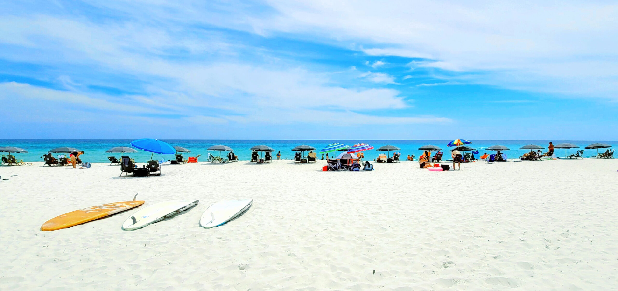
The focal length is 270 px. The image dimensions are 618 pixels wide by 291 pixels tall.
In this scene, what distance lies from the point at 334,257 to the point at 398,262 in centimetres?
85

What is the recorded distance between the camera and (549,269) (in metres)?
3.36

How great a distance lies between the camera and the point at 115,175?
40.3 ft

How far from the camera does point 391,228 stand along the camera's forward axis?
15.8 feet

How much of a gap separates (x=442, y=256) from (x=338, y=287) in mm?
1675

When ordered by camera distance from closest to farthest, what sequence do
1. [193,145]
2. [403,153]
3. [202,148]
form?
[403,153] → [202,148] → [193,145]

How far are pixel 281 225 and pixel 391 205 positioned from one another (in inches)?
111

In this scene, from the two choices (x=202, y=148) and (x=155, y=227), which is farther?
(x=202, y=148)

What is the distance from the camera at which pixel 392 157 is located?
21.1 meters

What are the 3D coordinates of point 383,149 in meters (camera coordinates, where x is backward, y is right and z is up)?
(-20.88, 5.75, -0.30)

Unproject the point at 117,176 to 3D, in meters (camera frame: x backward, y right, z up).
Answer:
(-11.90, -8.41, -1.36)

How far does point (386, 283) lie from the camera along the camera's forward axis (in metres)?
3.08

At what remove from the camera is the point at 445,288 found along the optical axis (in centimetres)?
298

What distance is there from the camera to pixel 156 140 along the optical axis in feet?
38.8

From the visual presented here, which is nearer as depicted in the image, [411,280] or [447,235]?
[411,280]

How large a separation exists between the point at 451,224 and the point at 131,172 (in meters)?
12.5

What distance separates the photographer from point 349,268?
3.45m

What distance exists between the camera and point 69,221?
5.00 m

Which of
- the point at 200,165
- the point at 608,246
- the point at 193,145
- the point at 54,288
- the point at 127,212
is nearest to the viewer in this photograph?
the point at 54,288

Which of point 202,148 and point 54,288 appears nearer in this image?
point 54,288

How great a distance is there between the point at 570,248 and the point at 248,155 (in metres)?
35.3

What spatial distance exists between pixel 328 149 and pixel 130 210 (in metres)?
14.1

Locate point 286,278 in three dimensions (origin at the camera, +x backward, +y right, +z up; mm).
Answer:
(-3193, -267, -1575)
